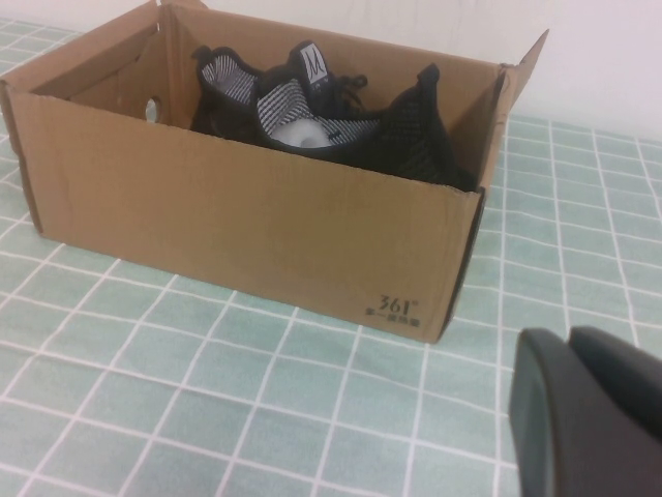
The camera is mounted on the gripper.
Compute the depth of the box near <239, 222> in camera coordinates. A rough figure will do. If it isn't there, say "N/A". -> 16 inches
the depth at point <588, 464>? A rough figure will do. -> 3 inches
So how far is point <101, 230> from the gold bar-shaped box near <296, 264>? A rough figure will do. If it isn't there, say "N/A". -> N/A
